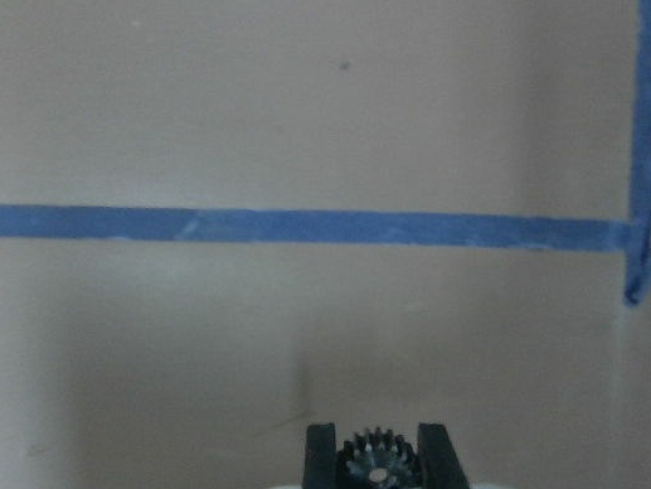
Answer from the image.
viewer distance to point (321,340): 18.4 centimetres
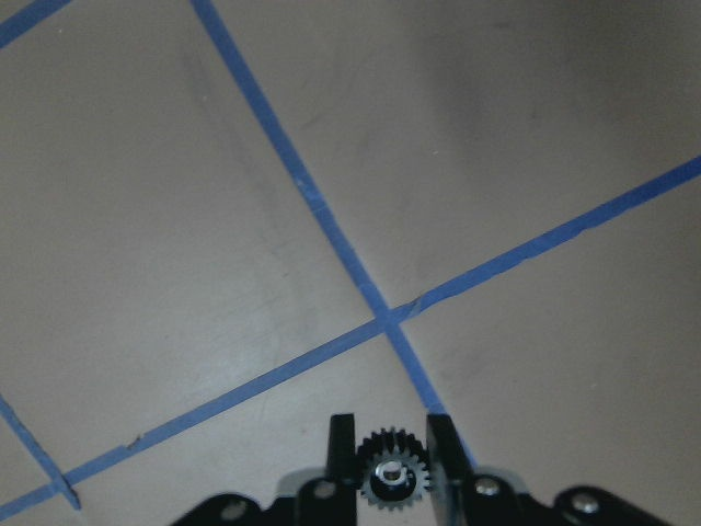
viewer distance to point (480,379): 31.1 centimetres
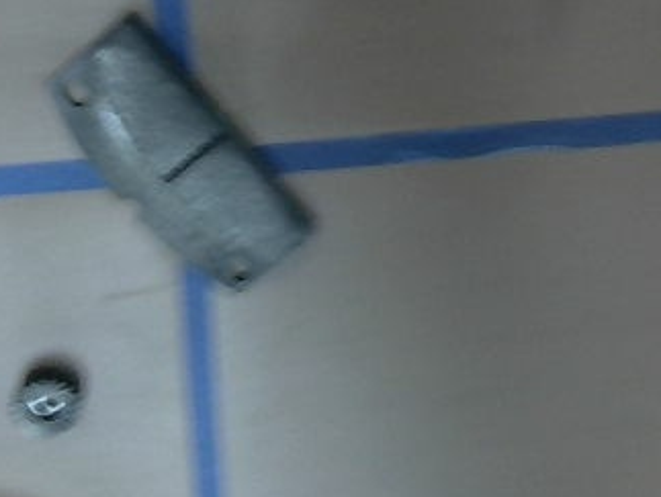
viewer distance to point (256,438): 33.0 centimetres
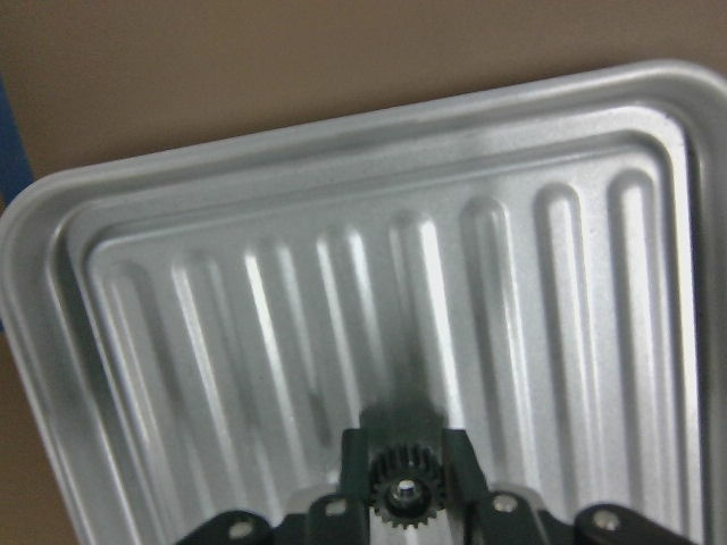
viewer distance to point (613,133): 14.3 centimetres
